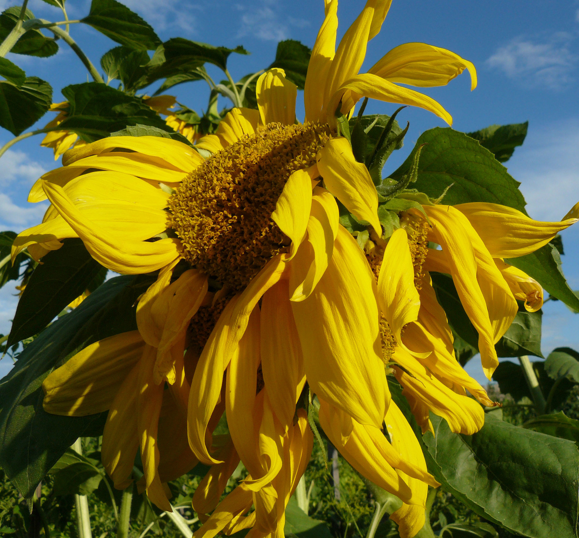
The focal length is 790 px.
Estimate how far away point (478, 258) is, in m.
0.427
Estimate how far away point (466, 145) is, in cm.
48.5
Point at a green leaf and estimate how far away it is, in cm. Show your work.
Position in the image: (461, 170)
Edge pixels: (412, 150), (523, 198)
Size in pixels = √((523 - 412)² + (198 - 150)²) = 121 px
Real size ≈ 7.5 cm
Distance from the camera = focal length · real size / size in pixels = 790 · 7.5 / 121 = 49.0 cm
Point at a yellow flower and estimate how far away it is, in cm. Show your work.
Position in the image: (60, 136)
Edge pixels: (58, 102), (62, 153)
Size in pixels = √((62 - 58)² + (153 - 102)²) = 51 px
Real size ≈ 6.2 cm
Distance from the camera = focal length · real size / size in pixels = 790 · 6.2 / 51 = 96.0 cm
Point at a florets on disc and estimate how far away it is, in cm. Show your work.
Position in the image: (241, 201)
Edge pixels: (197, 266), (296, 124)
Size in pixels = √((296 - 197)² + (266 - 124)²) = 173 px
Real size ≈ 9.7 cm
Distance from the camera = focal length · real size / size in pixels = 790 · 9.7 / 173 = 44.3 cm
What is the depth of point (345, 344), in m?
0.380
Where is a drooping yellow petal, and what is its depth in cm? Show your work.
Position in the image: (344, 335)
Edge pixels: (340, 226), (359, 422)
Size in pixels = √((359 - 340)² + (422 - 226)²) = 197 px
Real size ≈ 9.6 cm
Distance from the camera = focal length · real size / size in pixels = 790 · 9.6 / 197 = 38.5 cm
